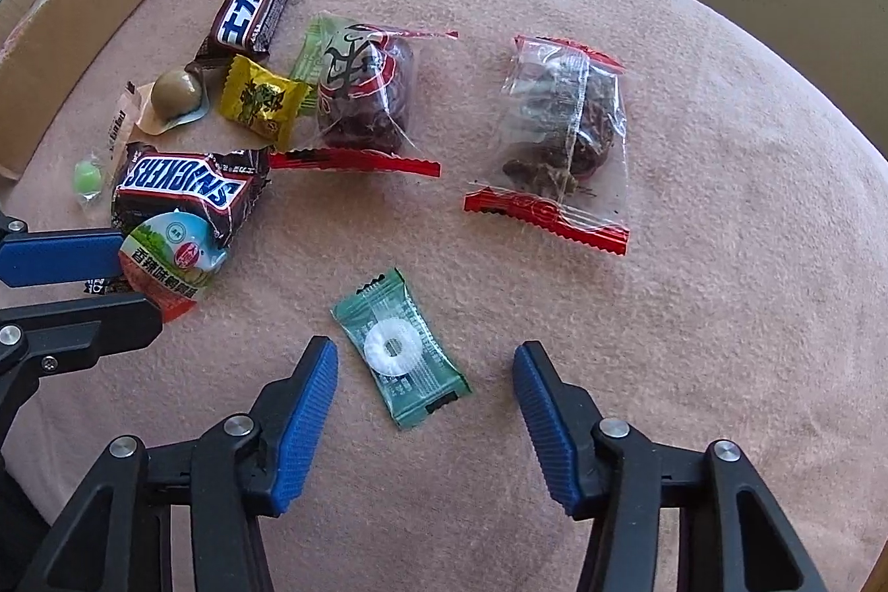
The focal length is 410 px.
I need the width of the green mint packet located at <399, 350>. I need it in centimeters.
2.2 cm.
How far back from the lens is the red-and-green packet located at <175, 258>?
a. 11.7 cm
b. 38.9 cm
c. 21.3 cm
a
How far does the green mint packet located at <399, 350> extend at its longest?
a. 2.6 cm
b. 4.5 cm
b
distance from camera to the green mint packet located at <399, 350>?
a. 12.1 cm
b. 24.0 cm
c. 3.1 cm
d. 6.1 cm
a
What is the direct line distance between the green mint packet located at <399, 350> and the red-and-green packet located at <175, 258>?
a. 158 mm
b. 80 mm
b
